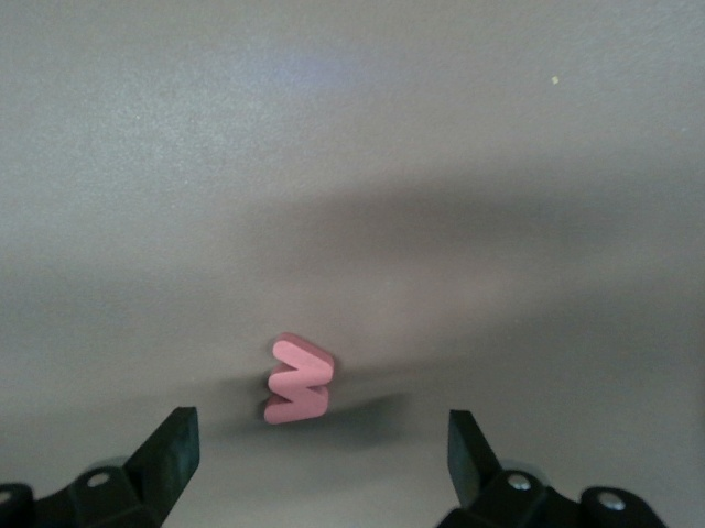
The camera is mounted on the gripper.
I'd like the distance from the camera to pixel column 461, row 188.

0.158 m.

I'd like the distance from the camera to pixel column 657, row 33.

0.147 m.

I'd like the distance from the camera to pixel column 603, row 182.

0.157 m.

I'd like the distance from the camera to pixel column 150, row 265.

0.165 m.

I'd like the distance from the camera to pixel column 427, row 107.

0.152 m.

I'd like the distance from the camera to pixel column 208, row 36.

0.148 m.

